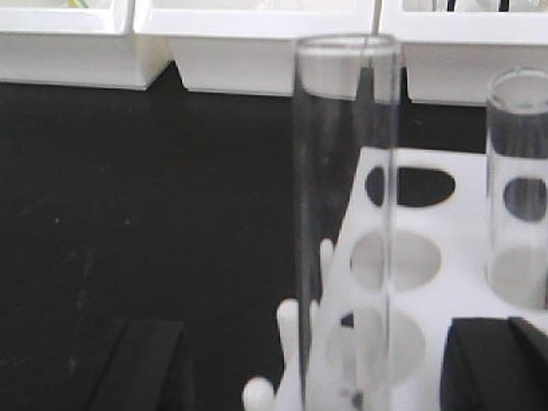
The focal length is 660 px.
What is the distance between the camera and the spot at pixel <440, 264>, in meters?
0.169 m.
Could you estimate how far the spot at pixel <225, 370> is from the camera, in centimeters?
27.3 cm.
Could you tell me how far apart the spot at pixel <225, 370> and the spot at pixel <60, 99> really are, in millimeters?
288 mm.
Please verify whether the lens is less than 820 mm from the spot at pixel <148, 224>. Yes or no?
Yes.
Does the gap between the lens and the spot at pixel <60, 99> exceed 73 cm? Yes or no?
No.
